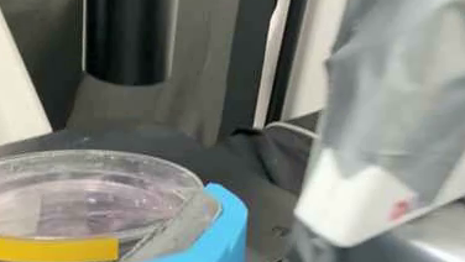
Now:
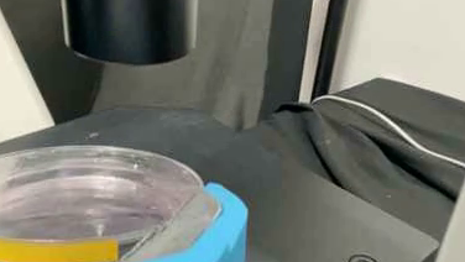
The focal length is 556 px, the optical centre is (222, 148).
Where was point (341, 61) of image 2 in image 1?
[292, 93]
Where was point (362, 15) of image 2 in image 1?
[311, 54]
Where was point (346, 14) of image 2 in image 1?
[297, 52]
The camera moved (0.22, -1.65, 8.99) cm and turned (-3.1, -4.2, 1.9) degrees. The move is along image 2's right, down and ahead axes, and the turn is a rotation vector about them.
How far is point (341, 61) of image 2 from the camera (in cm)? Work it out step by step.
In image 1: (292, 93)
Lens distortion: small
Corrected for the turn = (292, 93) rotated by (3.1, 4.2, -1.9) degrees = (332, 59)
Parallax in x = 332 - 341 = -9 px, too small to triangulate
Depth ≈ 97.0 cm
